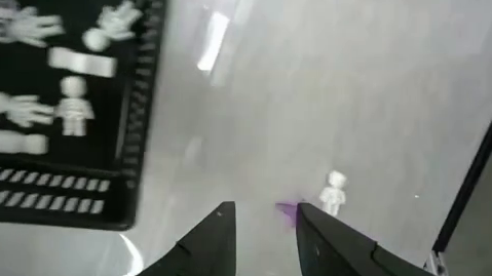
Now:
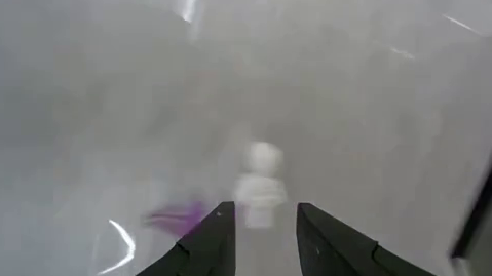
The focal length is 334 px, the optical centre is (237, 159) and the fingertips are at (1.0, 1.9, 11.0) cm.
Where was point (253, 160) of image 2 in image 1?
[332, 179]
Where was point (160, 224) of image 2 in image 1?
[284, 211]
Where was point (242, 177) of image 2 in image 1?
[325, 189]
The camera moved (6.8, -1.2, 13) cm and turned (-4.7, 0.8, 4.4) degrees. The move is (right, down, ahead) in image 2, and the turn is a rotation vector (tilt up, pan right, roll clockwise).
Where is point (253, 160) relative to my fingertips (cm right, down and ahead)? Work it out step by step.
Match in image 1: (332, 179)
Lens distortion: small
Without the rotation = (332, 179) rotated by (4.7, -0.8, -4.4) degrees = (327, 144)
Disparity in x = 327 - 253 = 74 px
Pixels from centre = 327 - 237 = 90 px
Depth = (focal length × move right - pixels from centre × move ahead) / disparity = (334 × 6.8 - 90 × 13) / 74 = (2271.2 - 1170) / 74 = 1101.2 / 74 = 14.9 cm
Right of the camera = (x - centre x) × depth / focal length = (253 - 237) × 14.9 / 334 = 0.7 cm
Down from the camera = (y - centre y) × depth / focal length = (160 - 159) × 14.9 / 334 = 0.0 cm
Offset = (right, down, depth) - fingertips = (0.7, 0.0, 14.9) - (1.0, 1.9, 11.0) = (-0.3, -1.9, 3.9) cm
Would the fingertips close on that exact spot? no
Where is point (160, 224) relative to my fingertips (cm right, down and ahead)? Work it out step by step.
Match in image 1: (284, 211)
Lens distortion: small
Without the rotation = (284, 211) rotated by (4.7, -0.8, -4.4) degrees = (282, 180)
Disparity in x = 282 - 160 = 122 px
Pixels from centre = 282 - 237 = 45 px
Depth = (focal length × move right - pixels from centre × move ahead) / disparity = (334 × 6.8 - 45 × 13) / 122 = (2271.2 - 585) / 122 = 1686.2 / 122 = 13.8 cm
Right of the camera = (x - centre x) × depth / focal length = (160 - 237) × 13.8 / 334 = -3.2 cm
Down from the camera = (y - centre y) × depth / focal length = (224 - 159) × 13.8 / 334 = 2.7 cm
Offset = (right, down, depth) - fingertips = (-3.2, 2.7, 13.8) - (1.0, 1.9, 11.0) = (-4.2, 0.8, 2.8) cm
Would the fingertips close on that exact spot? no
